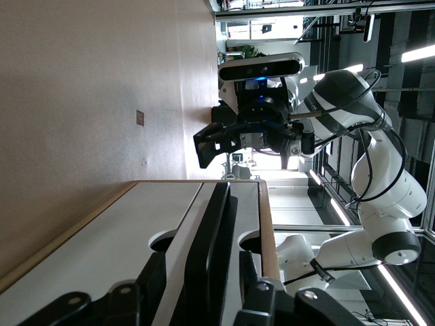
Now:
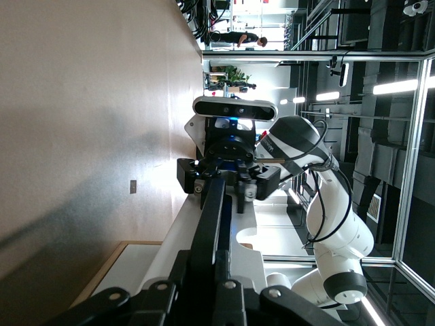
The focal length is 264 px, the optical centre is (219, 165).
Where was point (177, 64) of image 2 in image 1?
[186, 14]
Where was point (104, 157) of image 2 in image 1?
[104, 70]
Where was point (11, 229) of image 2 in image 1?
out of view
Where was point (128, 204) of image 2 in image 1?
[134, 136]
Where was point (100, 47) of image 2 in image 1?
out of view
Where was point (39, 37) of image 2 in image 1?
out of view
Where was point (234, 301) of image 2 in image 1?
on the gripper
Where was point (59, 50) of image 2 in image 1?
out of view
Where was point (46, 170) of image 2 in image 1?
[33, 49]
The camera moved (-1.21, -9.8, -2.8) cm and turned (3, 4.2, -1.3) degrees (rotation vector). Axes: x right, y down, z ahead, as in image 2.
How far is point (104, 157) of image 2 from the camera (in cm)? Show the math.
Same point in image 1: (104, 70)
Lens distortion: small
Without the rotation = (104, 70) rotated by (-3, -4.2, 1.3) degrees = (85, 79)
Parallax in y = 79 − 157 = -78 px
Pixels from centre = 79 − 165 = -86 px
Depth = (focal length × move down − pixels from centre × move ahead) ÷ parallax = (264 × (-9.8) − (-86) × (-2.8)) ÷ (-78) = (-2587.2 − 240.8) ÷ (-78) = -2828 ÷ (-78) = 36.3 cm
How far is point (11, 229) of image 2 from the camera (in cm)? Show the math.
Same point in image 1: out of view, so can't triangulate
Estimated depth ≈ 20.9 cm
